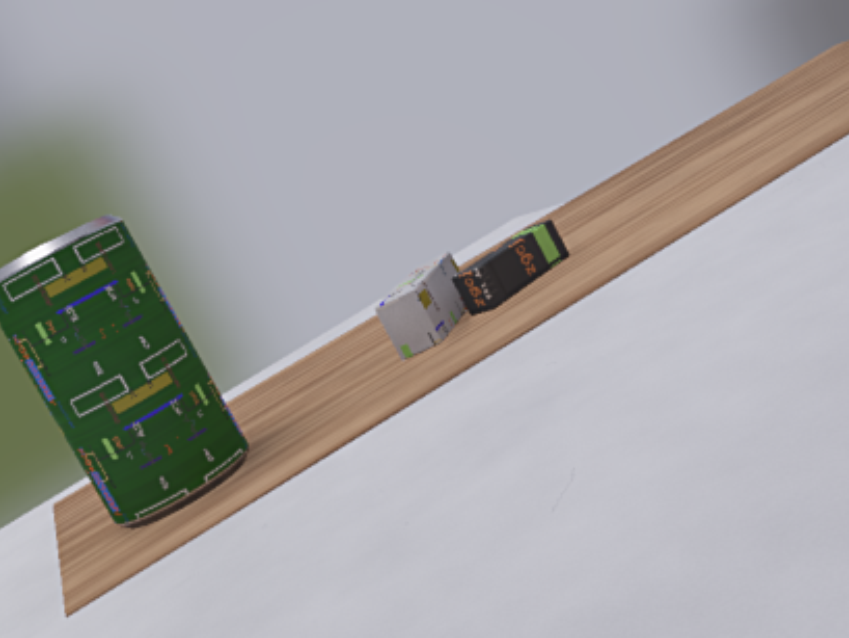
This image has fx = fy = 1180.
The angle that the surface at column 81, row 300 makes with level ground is 90 degrees.
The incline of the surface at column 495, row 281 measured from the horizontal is 90 degrees.
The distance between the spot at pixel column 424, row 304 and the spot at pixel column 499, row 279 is 42 mm.
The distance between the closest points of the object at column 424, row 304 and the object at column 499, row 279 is 7 mm.
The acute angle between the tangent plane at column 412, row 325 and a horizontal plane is 90 degrees.
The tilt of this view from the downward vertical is 81 degrees.
